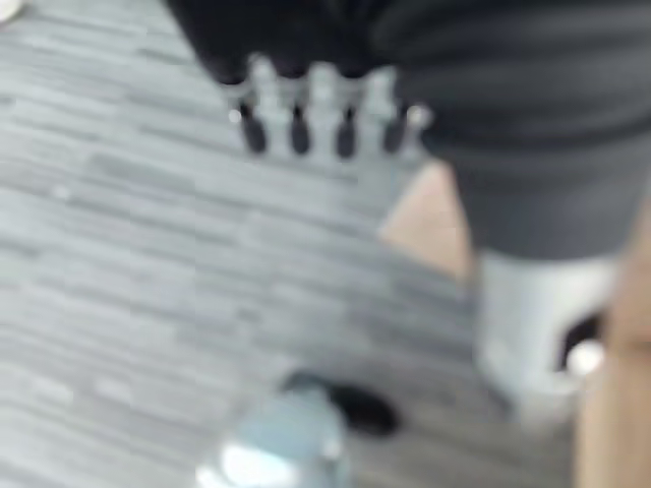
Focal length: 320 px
Depth to the spot at (323, 157), please.
Approx. 63.5 cm.

Depth to the spot at (488, 61), please.
Approx. 7.8 cm.

Depth to the spot at (426, 111), please.
Approx. 10.4 cm.

Depth to the spot at (434, 18), please.
Approx. 7.9 cm.

Depth to the spot at (296, 453), please.
Approx. 28.4 cm.

Depth to the spot at (542, 140), please.
Approx. 8.8 cm.

